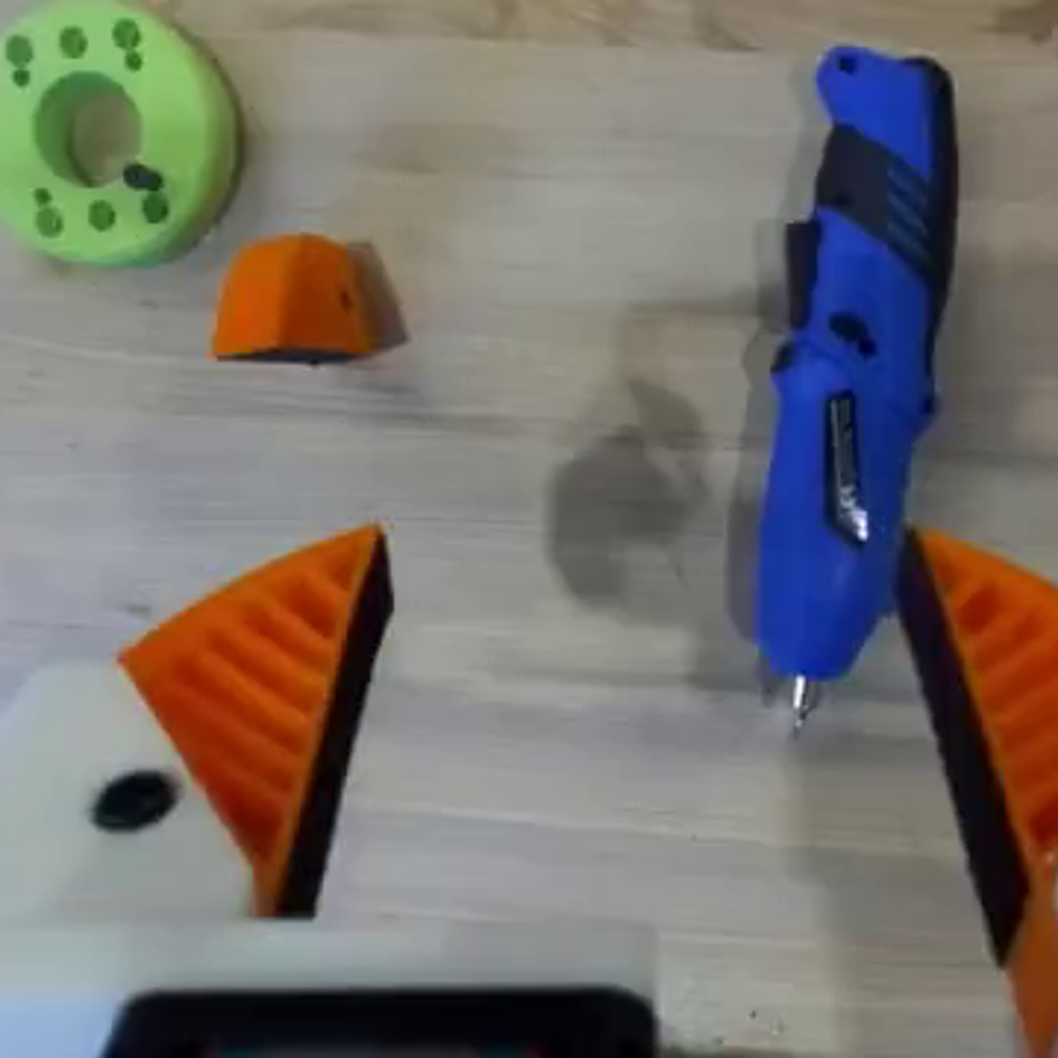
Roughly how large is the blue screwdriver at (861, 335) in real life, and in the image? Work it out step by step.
Actual size ≈ 19.7 cm
Endpoints: (831, 677), (886, 56)
Size in the image = √((886 - 831)² + (677 - 56)²) = 623 px
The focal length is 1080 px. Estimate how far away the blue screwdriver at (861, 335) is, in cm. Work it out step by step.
Distance = focal length × actual size / size in the image = 1080 × 19.7 / 623 = 34.2 cm
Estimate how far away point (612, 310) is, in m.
0.381
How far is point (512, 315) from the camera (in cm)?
38.3
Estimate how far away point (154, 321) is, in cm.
39.0
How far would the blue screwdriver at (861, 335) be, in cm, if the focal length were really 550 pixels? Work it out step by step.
Distance = focal length × actual size / size in the image = 550 × 19.7 / 623 = 17.4 cm
